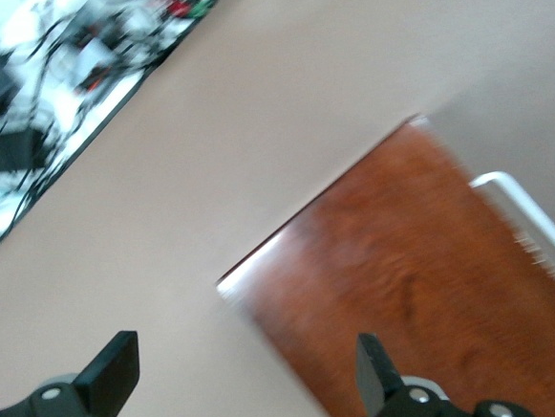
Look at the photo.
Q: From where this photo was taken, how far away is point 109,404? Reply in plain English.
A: It's about 12.2 cm away.
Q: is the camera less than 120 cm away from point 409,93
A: yes
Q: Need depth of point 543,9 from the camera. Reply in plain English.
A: Close to 48.8 cm.
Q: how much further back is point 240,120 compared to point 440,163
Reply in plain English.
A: 26.0 cm farther.
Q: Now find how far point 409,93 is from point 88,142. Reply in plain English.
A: Approximately 55.0 cm.
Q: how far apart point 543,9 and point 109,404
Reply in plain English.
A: Approximately 63.3 cm.
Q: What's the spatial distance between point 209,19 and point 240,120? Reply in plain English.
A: Around 16.9 cm, point to point.
